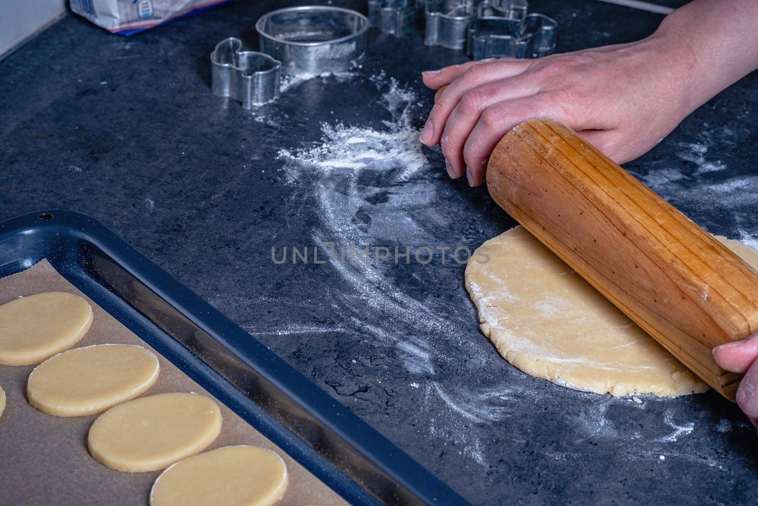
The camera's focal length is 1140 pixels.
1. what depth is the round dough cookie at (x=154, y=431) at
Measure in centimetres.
53.7 cm
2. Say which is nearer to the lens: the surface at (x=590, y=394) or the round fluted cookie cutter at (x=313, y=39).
the surface at (x=590, y=394)
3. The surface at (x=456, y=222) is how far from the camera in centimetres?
68.0 cm
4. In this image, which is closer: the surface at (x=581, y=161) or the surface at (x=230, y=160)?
the surface at (x=581, y=161)
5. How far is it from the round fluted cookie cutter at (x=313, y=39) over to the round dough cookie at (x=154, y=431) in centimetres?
41.1 cm
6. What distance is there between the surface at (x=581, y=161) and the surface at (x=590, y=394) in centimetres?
12.6 cm
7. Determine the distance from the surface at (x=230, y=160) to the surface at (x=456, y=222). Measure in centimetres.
15.4 cm
